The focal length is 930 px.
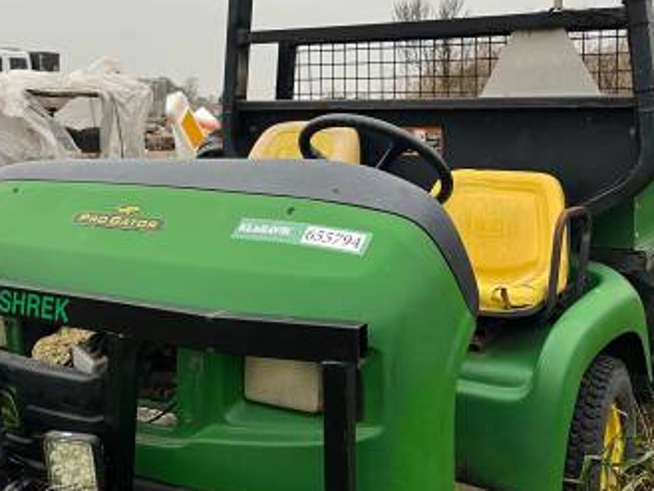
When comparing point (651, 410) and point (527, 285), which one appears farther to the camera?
point (651, 410)

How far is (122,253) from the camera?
1.96 m

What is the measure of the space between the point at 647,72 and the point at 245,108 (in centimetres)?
157

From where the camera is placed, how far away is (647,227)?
307 cm

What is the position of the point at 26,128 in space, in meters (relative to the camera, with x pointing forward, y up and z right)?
(10.04, 1.25, -3.18)

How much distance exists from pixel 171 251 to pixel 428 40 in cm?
178

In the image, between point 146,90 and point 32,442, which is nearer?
point 32,442

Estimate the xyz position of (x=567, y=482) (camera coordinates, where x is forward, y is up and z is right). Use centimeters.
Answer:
(239, -61, 62)

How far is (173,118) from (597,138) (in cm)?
309

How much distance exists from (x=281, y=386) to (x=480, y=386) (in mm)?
669

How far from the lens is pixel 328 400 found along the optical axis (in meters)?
1.61

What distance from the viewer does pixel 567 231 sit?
2.53m

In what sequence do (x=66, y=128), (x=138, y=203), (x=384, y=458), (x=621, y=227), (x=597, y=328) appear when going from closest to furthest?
(x=384, y=458) < (x=138, y=203) < (x=597, y=328) < (x=621, y=227) < (x=66, y=128)

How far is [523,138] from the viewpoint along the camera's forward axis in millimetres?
3108

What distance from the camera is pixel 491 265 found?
276 centimetres

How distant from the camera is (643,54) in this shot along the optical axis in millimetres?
2717

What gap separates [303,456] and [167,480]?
33 centimetres

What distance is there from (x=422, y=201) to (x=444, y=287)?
183 mm

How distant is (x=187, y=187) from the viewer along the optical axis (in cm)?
204

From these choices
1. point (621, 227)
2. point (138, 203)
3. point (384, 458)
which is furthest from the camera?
point (621, 227)

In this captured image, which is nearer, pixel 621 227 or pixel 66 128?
pixel 621 227

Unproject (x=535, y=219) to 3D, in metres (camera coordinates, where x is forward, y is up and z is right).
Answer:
(2.73, 0.08, 0.62)

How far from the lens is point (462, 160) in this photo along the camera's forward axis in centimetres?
325
